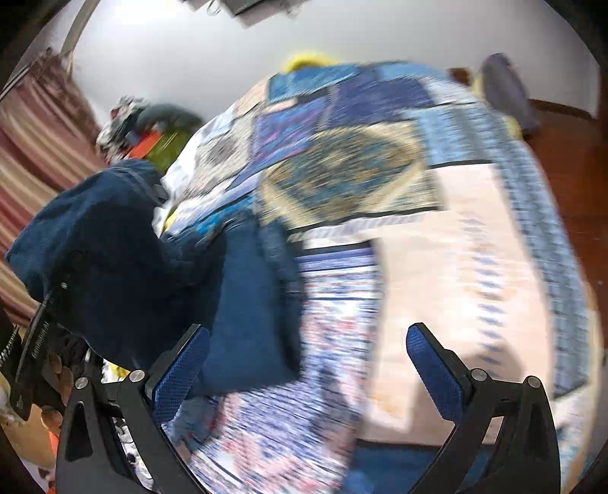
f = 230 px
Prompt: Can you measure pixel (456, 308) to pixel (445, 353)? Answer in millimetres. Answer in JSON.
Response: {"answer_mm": 107}

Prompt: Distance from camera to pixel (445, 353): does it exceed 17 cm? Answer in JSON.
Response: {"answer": false}

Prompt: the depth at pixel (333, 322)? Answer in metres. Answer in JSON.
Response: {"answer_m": 0.218}

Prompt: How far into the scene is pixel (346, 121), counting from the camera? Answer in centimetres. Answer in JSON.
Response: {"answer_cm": 33.6}

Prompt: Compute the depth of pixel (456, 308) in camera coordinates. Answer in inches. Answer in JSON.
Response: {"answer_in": 6.2}

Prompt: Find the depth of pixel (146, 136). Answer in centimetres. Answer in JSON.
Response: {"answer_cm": 118.7}

